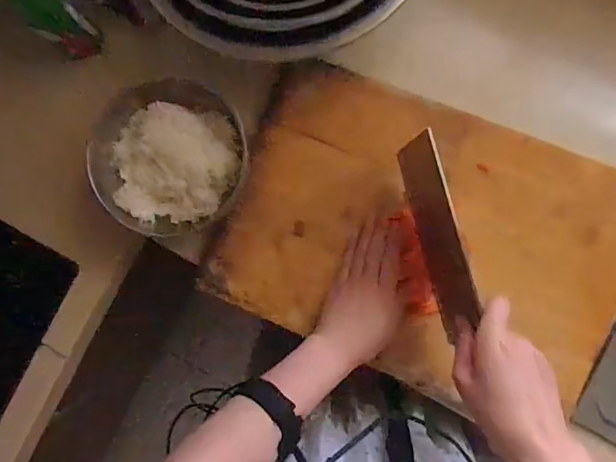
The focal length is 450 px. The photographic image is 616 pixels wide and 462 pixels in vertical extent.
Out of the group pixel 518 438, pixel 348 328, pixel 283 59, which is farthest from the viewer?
pixel 283 59

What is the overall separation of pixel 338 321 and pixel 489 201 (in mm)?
223

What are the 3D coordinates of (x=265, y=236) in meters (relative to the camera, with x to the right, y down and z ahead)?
(-0.052, 0.006, 0.536)

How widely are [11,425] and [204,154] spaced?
416 mm

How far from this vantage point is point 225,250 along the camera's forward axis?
1.734ft

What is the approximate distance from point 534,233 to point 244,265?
0.331 m

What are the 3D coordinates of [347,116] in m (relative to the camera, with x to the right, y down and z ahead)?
(0.045, -0.134, 0.530)

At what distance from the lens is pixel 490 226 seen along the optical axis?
531mm

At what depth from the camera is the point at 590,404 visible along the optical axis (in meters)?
0.524

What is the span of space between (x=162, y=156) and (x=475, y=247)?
1.218ft

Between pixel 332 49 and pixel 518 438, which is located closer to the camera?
pixel 518 438

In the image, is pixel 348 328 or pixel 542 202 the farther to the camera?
pixel 542 202

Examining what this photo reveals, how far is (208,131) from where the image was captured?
502mm

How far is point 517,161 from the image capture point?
1.701 ft

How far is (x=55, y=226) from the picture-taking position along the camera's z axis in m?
0.532

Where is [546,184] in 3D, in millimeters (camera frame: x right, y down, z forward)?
(261, -51, 517)

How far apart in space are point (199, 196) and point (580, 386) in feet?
1.541

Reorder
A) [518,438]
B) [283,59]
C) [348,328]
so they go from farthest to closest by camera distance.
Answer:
1. [283,59]
2. [348,328]
3. [518,438]

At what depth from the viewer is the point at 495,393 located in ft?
1.193

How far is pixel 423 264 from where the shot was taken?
19.73 inches

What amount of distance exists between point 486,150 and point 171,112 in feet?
1.173

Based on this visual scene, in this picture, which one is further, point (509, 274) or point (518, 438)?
point (509, 274)

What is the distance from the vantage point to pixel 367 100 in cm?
52.2
